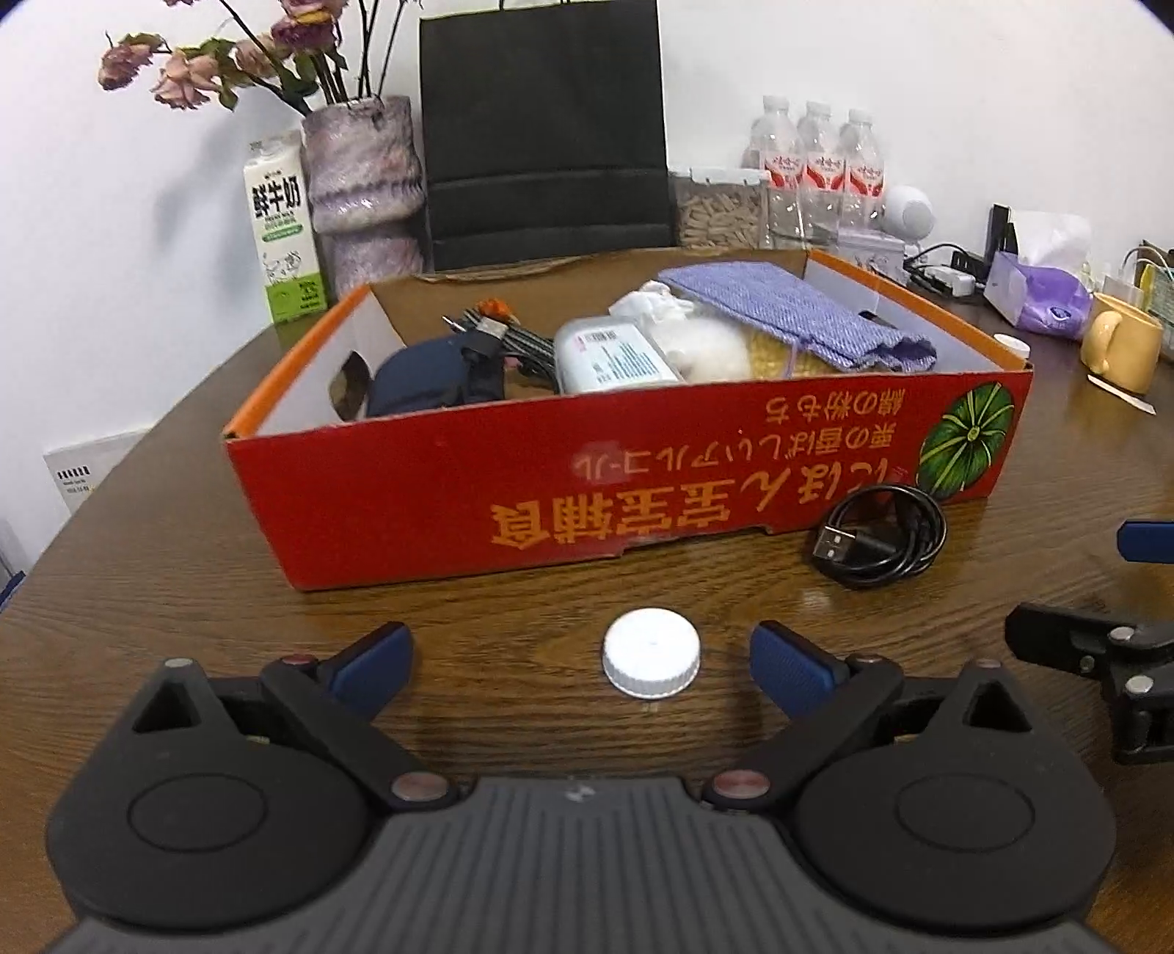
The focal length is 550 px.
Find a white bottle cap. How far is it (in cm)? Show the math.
Position in the image: (650, 647)
Edges: (602, 653), (699, 653)
Apparent size = 699 - 602 = 97 px
Physical size ≈ 2.9 cm
Depth = focal length · physical size / apparent size = 550 · 2.9 / 97 = 16.4 cm
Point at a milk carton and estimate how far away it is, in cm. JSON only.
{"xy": [275, 180], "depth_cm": 48.6}
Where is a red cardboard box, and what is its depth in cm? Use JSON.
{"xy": [540, 478], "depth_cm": 17.7}
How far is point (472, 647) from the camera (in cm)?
17.7
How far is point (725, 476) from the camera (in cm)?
18.7
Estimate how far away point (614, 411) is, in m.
0.165
